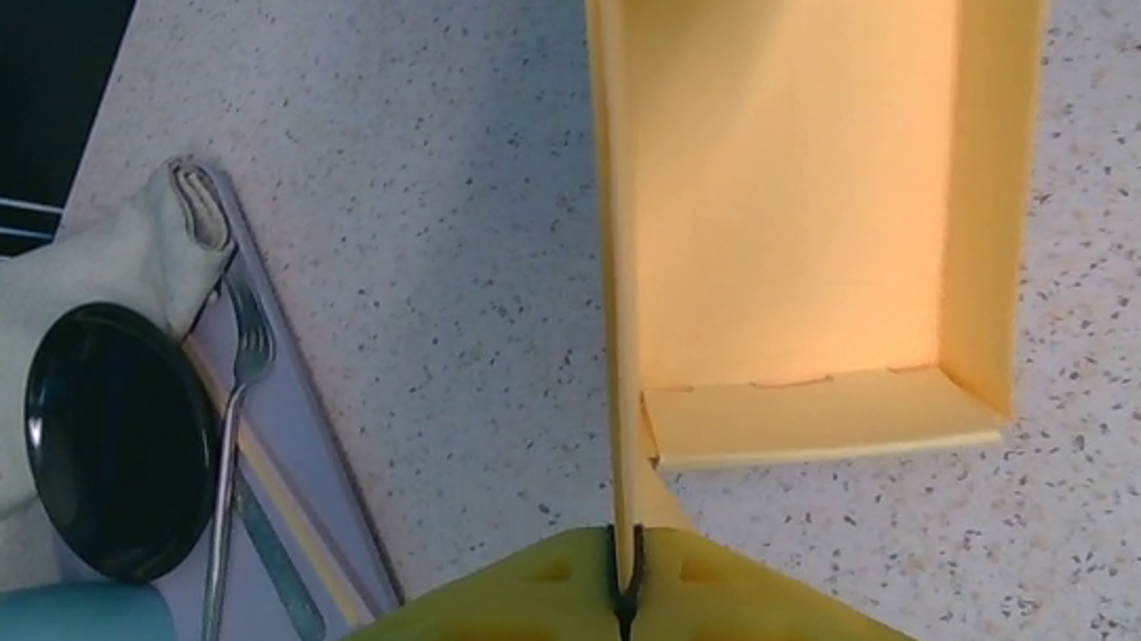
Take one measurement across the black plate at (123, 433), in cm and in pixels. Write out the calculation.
Actual size ~ 14.4 cm
Opposite edges: (122, 306), (122, 578)
Size in the image = 578 - 306 = 272 px
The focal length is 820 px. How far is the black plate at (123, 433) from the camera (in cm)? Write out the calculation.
Distance from the camera = focal length * actual size / size in the image = 820 * 14.4 / 272 = 43.4 cm
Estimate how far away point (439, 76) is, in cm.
38.9
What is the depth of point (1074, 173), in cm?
26.1
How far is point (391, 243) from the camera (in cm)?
39.3
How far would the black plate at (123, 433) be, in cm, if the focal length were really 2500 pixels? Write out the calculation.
Distance from the camera = focal length * actual size / size in the image = 2500 * 14.4 / 272 = 132.4 cm
